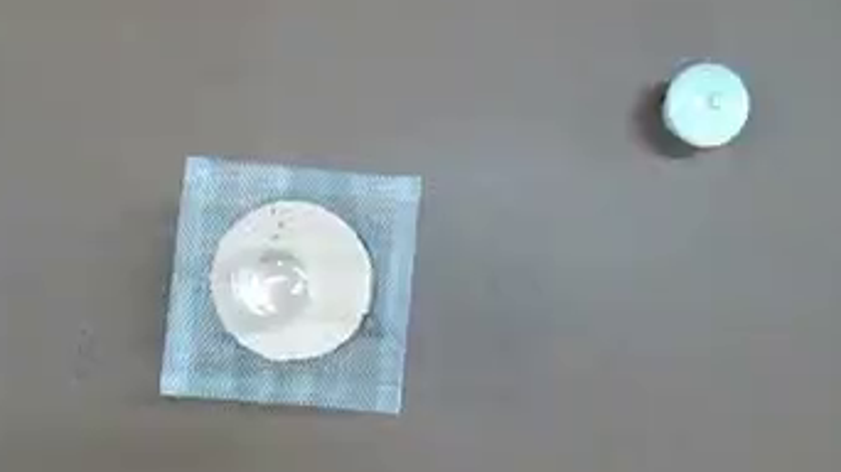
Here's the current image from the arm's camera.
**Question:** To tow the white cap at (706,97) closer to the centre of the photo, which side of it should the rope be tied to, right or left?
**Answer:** Left

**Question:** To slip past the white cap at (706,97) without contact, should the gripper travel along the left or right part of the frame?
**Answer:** Left

